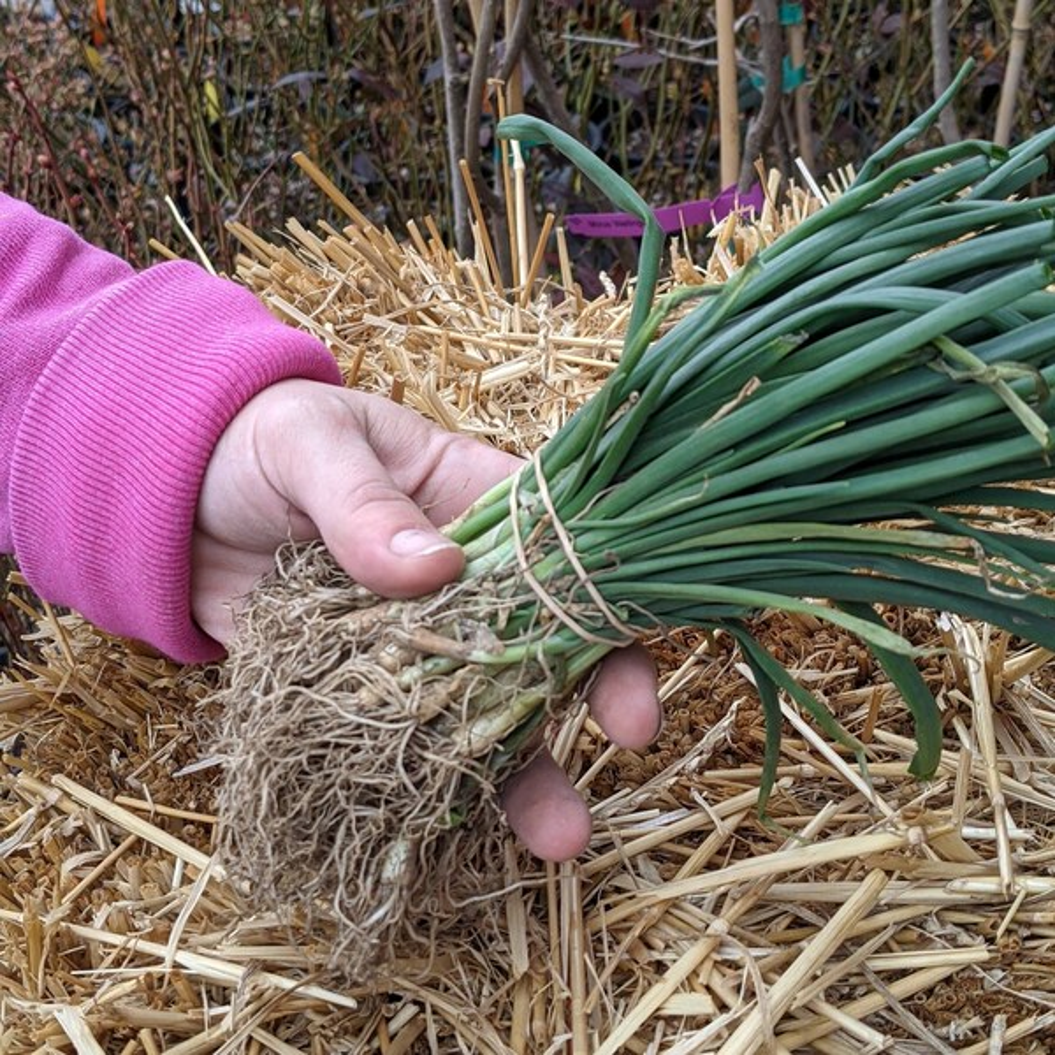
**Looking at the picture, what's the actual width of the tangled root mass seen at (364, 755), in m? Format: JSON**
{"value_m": 0.083}

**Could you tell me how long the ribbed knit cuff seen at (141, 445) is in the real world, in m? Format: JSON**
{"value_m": 0.105}

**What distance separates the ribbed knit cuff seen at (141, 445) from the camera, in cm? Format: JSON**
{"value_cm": 56.6}

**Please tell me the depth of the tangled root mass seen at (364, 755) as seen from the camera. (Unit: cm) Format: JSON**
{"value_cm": 49.6}

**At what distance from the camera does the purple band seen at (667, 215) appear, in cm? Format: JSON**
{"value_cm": 74.4}

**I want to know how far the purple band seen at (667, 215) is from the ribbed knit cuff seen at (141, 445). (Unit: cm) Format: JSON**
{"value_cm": 26.0}

